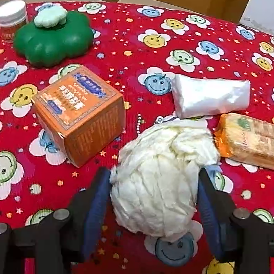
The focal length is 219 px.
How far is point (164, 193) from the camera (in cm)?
9.7
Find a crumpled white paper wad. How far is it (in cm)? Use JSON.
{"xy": [161, 176], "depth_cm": 9.9}
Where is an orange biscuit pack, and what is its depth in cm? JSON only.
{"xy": [260, 143], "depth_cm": 16.5}
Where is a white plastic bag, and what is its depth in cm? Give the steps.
Pixel: (209, 94)
Edge pixels: (211, 79), (211, 115)
Apparent size = 115 - 79 = 36 px
True size ~ 3.2 cm
Distance from the camera = focal length * true size / apparent size = 219 * 3.2 / 36 = 19.5 cm
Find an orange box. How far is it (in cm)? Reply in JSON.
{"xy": [81, 113], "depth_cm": 12.4}
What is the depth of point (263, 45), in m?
0.314
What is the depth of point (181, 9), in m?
1.523
